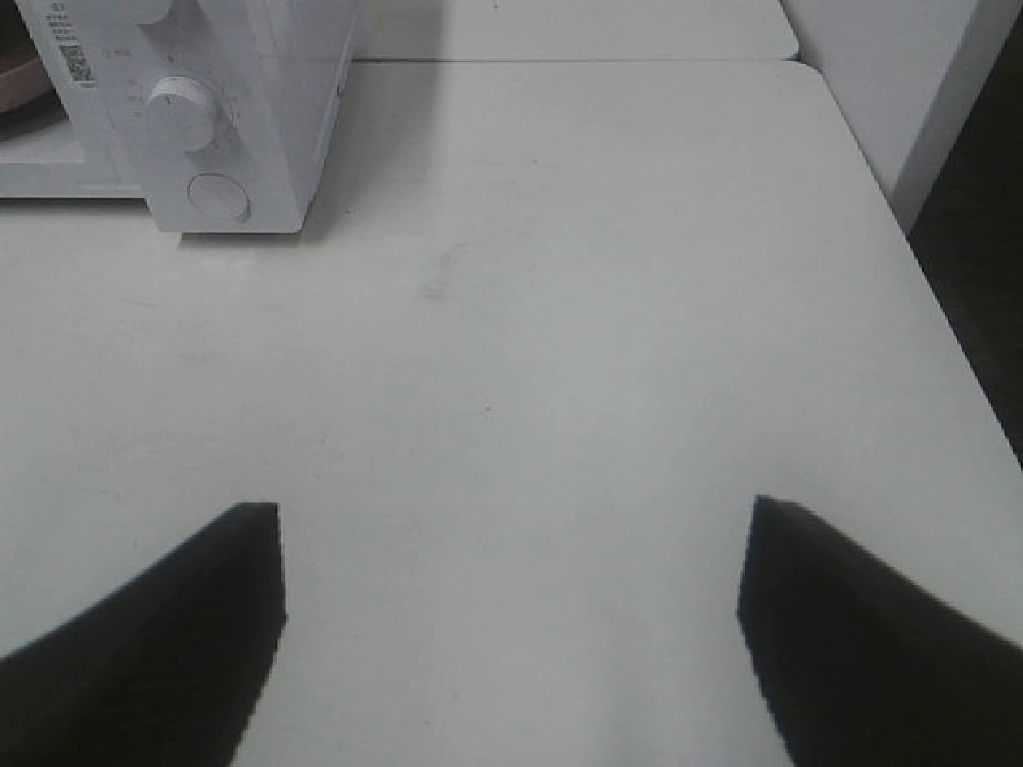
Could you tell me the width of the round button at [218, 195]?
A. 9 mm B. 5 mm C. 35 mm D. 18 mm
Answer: C
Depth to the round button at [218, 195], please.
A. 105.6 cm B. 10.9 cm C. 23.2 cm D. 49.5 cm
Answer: D
